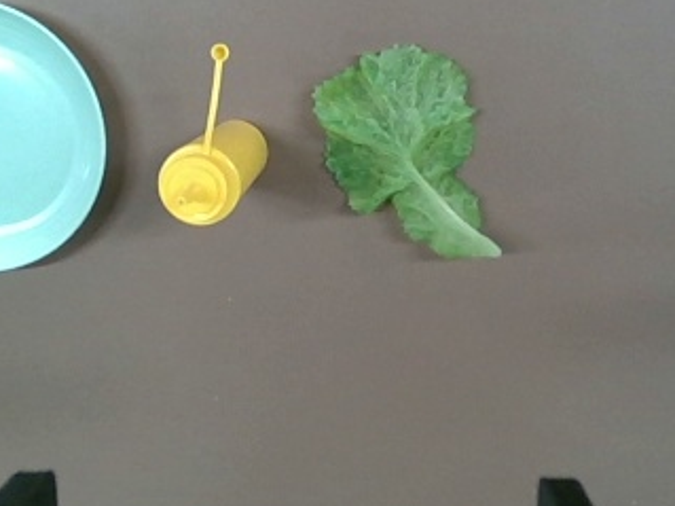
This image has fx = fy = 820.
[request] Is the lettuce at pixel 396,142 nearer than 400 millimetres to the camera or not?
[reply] no
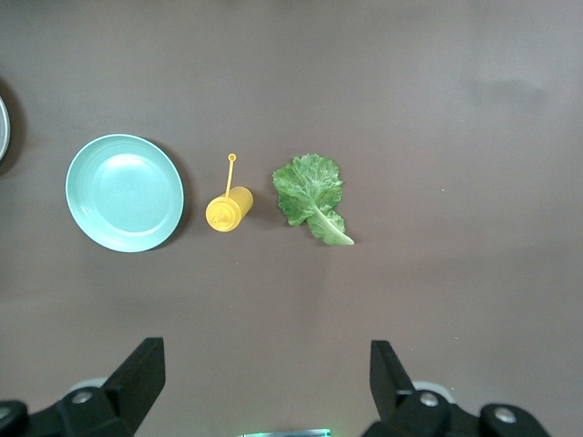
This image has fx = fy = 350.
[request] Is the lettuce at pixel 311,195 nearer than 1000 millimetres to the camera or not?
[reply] yes
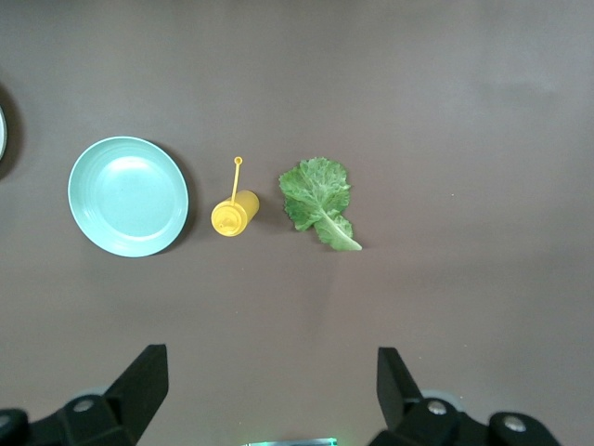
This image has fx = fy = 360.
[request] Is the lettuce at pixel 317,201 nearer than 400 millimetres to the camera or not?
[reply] no
